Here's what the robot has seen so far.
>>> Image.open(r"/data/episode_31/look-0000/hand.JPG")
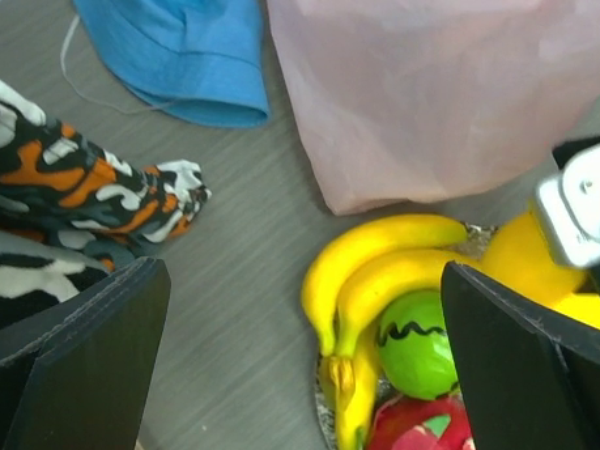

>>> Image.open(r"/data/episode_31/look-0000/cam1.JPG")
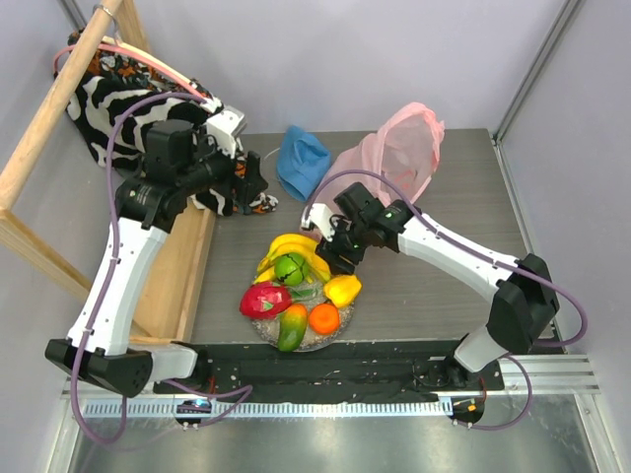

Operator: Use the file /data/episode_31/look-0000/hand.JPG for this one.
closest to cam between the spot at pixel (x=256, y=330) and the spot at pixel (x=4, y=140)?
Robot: spot at pixel (x=4, y=140)
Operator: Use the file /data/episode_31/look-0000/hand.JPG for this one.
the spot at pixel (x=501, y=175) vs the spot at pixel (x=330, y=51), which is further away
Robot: spot at pixel (x=330, y=51)
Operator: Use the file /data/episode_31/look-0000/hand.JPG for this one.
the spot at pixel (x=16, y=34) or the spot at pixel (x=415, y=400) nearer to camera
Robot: spot at pixel (x=415, y=400)
